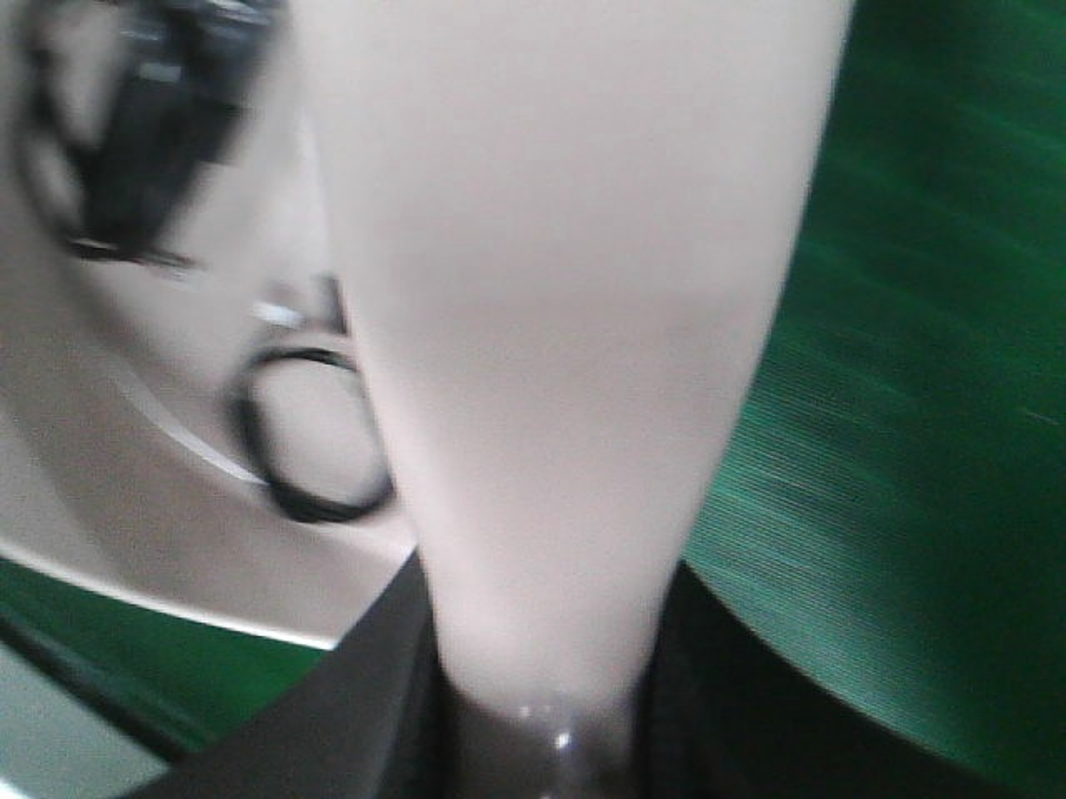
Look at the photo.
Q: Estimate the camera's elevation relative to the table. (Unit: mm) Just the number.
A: 204
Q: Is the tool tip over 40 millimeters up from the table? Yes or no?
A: yes
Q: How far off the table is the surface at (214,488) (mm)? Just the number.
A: 21
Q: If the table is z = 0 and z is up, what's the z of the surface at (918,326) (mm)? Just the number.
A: 0
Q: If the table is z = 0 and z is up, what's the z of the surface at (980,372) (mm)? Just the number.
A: 0
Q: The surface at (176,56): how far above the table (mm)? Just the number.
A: 26
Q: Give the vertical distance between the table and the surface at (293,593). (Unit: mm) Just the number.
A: 35
